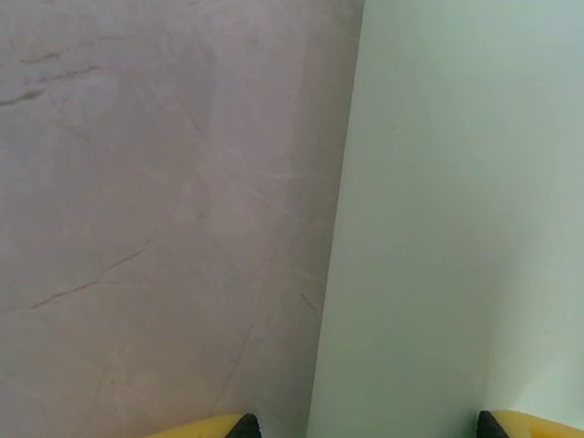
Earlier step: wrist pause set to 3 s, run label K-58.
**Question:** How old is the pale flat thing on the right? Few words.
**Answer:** Can't tell from the photo.

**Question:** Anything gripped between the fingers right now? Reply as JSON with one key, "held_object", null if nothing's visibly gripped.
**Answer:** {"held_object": null}

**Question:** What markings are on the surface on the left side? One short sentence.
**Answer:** It has thin, dark, irregular vein-like lines, a bit like marble.

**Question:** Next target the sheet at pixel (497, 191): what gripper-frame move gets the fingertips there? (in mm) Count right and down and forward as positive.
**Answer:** (27, -37, 29)

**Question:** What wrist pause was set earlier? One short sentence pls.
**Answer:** The wrist pause was set to 3 s.

